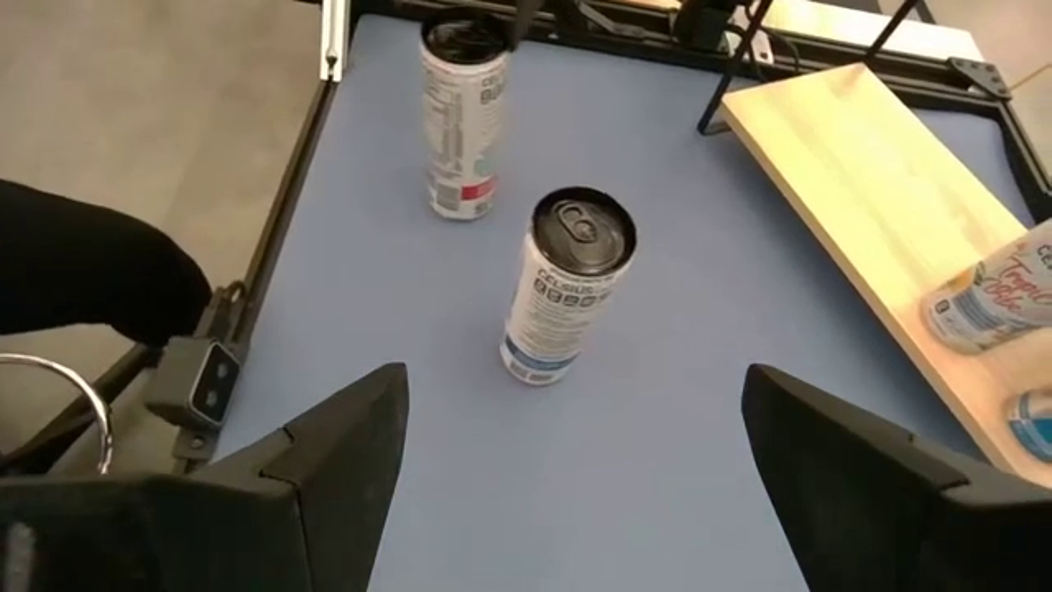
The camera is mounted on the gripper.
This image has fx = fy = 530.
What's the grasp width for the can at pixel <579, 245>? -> 1.9 in
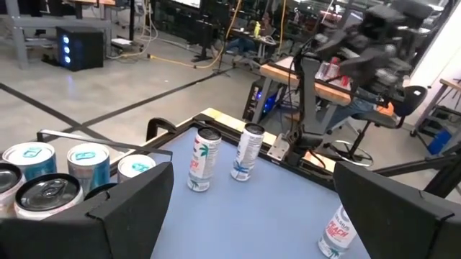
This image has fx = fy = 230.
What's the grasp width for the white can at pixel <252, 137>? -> 2.2 in
